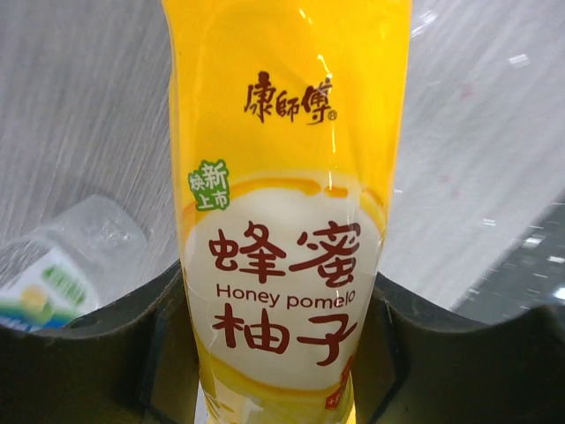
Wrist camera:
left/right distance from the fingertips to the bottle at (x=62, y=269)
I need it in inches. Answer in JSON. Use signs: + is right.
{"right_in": -4.5}
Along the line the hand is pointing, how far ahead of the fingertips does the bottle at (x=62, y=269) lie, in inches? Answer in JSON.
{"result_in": 0.6}
